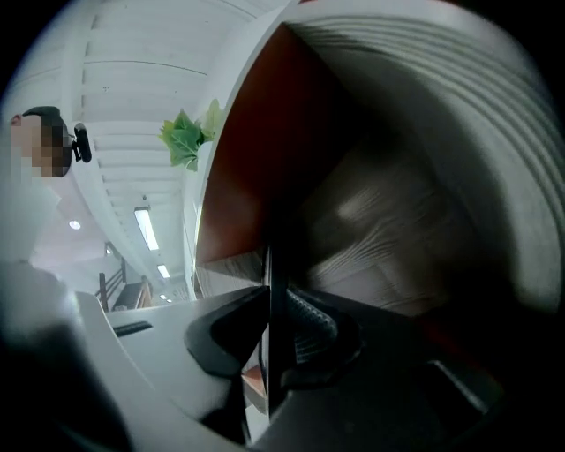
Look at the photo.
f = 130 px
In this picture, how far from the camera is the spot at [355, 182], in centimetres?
Maybe 13.3 centimetres.
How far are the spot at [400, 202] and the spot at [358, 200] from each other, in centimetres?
It's about 4.3 centimetres.
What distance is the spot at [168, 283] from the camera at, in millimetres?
I'd say 3541 millimetres.
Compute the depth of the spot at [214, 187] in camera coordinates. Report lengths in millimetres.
It's roughly 99 millimetres from the lens.
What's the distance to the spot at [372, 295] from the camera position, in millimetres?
Looks like 127 millimetres.
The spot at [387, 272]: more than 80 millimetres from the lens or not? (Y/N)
Y.
